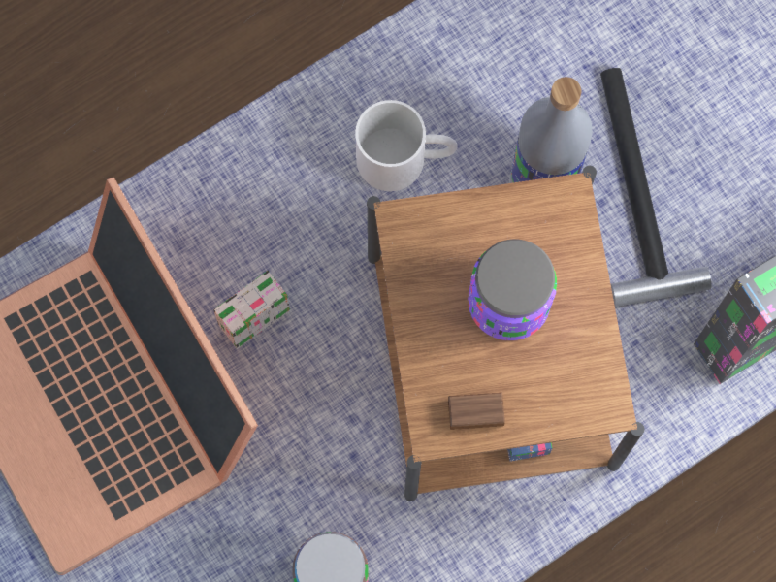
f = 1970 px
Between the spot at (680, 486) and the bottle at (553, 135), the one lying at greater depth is the spot at (680, 486).
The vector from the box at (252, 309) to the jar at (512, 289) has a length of 1.2 ft.
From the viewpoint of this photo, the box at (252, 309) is 7.1 ft away.
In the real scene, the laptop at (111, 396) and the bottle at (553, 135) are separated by 1.9 ft, point to point.
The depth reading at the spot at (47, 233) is 7.4 ft.
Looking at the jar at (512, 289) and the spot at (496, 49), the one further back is the spot at (496, 49).
